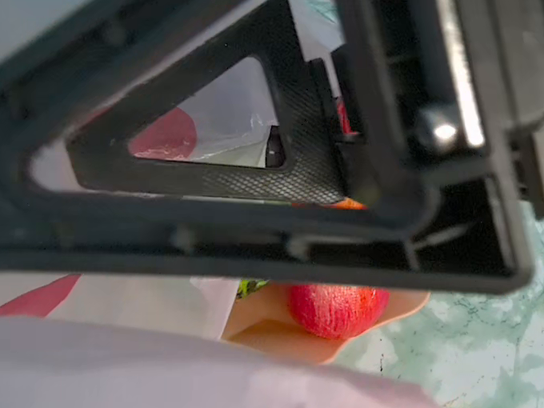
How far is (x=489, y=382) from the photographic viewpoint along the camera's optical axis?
41.6 cm

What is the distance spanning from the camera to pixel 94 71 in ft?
0.26

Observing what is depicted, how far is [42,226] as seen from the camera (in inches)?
3.23

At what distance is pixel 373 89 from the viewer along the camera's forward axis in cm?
7.7

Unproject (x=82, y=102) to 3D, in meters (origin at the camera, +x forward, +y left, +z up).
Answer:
(0.081, 0.023, 0.013)

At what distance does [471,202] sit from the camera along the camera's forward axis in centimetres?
7.4

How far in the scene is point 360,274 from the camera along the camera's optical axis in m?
0.08

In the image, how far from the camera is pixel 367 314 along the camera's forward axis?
0.965 ft

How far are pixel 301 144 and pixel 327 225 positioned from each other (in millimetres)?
99

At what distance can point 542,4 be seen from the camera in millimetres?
70

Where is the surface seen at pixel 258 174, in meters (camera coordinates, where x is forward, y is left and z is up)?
(0.172, 0.002, 0.009)

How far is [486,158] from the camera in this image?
0.07m

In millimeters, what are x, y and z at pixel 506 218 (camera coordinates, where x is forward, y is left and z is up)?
(70, -33, -2)
